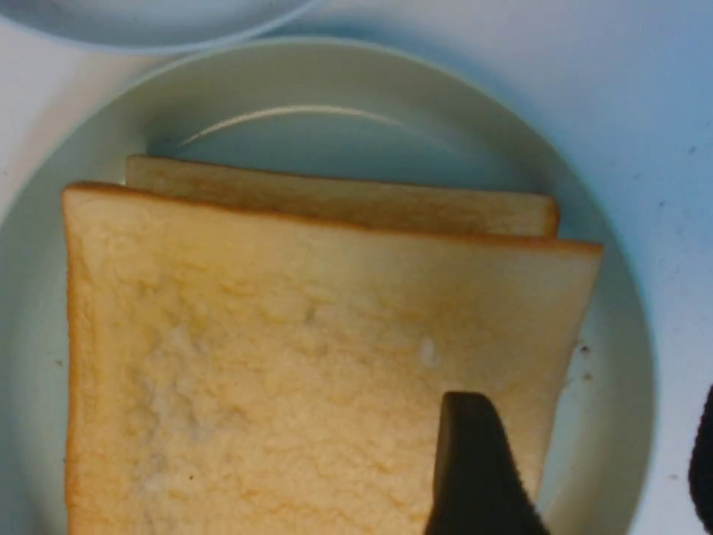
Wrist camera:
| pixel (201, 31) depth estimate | 19 centimetres |
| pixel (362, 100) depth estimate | 18 centimetres |
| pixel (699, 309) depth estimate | 19 centimetres |
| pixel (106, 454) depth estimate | 16 centimetres |
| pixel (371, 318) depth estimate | 16 centimetres |
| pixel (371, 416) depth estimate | 16 centimetres |
